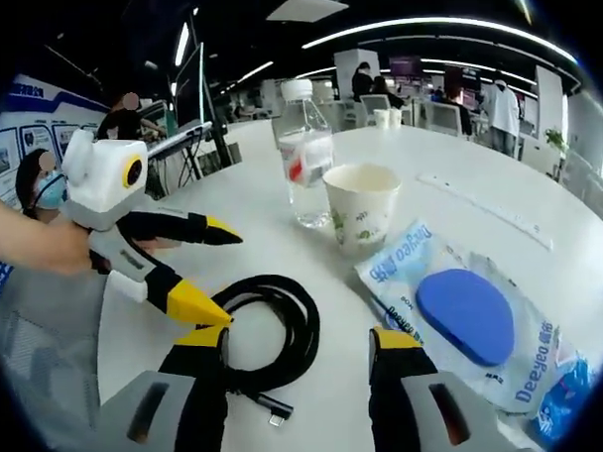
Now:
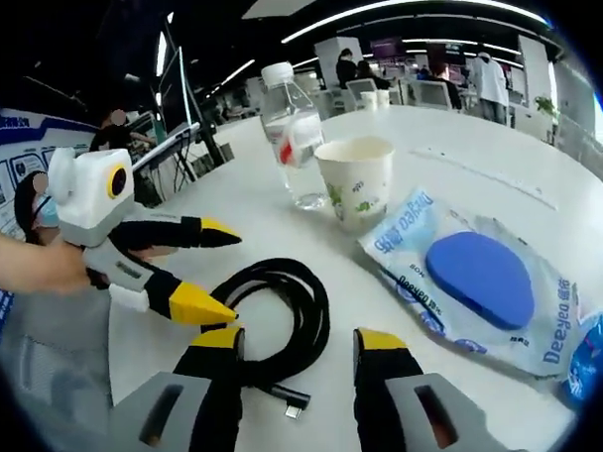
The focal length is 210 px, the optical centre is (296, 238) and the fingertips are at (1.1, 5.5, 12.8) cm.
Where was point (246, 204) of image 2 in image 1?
[250, 212]
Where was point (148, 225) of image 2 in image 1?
[155, 217]
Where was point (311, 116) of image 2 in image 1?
[325, 137]
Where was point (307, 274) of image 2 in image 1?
[302, 293]
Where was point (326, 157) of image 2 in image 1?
[334, 183]
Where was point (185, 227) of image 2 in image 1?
[192, 223]
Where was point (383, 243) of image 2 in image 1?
[378, 272]
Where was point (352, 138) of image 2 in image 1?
[361, 162]
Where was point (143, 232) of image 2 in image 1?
[149, 224]
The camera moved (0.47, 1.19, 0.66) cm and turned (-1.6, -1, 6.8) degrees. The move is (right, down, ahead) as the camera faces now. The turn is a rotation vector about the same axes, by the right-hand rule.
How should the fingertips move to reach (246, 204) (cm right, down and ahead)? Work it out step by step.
Match in image 1: (250, 212)
Lens distortion: small
With the camera's turn undone = (250, 212) rotated by (1.6, 1, -6.8) degrees = (251, 212)
Shift in y = 212 - 204 = 8 px, too small to triangulate
Depth ~ 31.6 cm
Right of the camera ~ -7.8 cm
Down from the camera ~ -5.3 cm
From the fingertips = (right, down, depth) - fingertips = (-7.8, -5.3, 31.6) - (1.1, 5.5, 12.8) = (-8.9, -10.8, 18.8) cm
Between the fingers? no
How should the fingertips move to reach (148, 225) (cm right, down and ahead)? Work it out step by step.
Match in image 1: (155, 217)
Lens distortion: too large to triangulate
Depth ~ 16.4 cm
Right of the camera ~ -14.2 cm
Down from the camera ~ -1.2 cm
From the fingertips = (right, down, depth) - fingertips = (-14.2, -1.2, 16.4) - (1.1, 5.5, 12.8) = (-15.3, -6.7, 3.6) cm
Between the fingers? no
